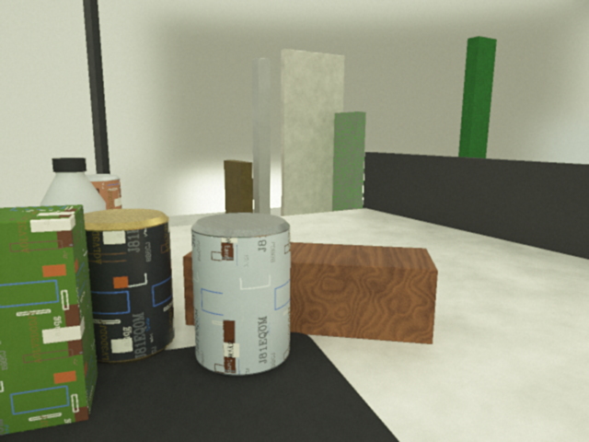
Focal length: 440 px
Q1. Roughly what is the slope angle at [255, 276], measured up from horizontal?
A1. roughly 90°

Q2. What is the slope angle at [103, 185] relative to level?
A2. roughly 89°

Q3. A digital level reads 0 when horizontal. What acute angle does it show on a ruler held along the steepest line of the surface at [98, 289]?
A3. roughly 90°

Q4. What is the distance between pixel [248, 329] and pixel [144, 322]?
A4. roughly 9 centimetres

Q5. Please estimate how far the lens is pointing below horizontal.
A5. roughly 11°

